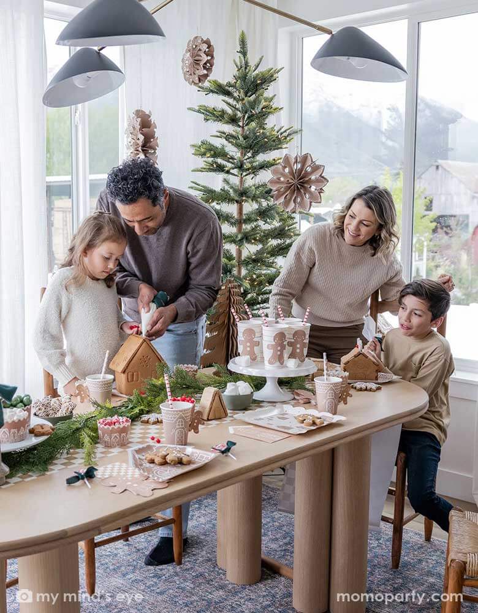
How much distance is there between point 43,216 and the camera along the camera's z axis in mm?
3082

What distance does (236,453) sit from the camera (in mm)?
1672

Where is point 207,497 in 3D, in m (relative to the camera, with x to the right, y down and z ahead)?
(-0.16, 0.94, 3.35)

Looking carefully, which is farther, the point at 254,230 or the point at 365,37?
the point at 254,230

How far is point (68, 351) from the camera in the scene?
7.62 ft

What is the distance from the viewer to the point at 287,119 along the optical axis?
167 inches

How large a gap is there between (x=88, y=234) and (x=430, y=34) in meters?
2.39

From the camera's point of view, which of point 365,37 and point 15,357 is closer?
point 365,37

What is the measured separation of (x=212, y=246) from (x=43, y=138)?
101cm

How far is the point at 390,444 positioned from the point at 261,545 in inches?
26.3

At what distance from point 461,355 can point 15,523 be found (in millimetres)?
2858

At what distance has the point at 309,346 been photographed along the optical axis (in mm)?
2961

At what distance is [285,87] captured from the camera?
422cm

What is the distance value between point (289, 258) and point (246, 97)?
90 centimetres

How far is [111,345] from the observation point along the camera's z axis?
7.72 ft

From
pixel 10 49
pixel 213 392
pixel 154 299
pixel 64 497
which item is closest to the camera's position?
pixel 64 497

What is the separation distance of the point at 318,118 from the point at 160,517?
261 cm

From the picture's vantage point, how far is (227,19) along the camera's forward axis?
3.86 metres

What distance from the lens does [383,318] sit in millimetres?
3420

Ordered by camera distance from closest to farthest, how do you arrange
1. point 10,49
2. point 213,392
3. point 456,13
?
1. point 213,392
2. point 10,49
3. point 456,13

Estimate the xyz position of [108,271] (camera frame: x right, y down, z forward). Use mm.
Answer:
(-451, -119, 2338)

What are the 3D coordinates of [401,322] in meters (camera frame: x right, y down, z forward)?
(0.63, 0.06, 2.62)

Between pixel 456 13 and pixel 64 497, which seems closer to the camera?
pixel 64 497
